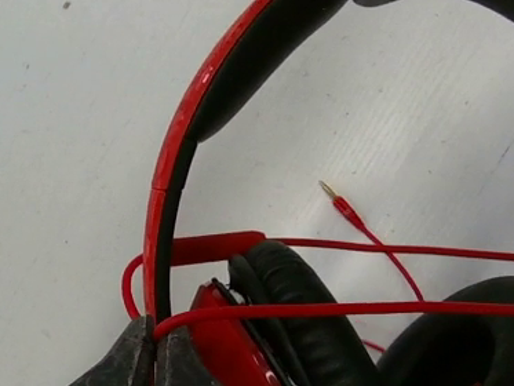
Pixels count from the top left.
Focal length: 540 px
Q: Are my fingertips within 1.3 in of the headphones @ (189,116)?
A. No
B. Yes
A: A
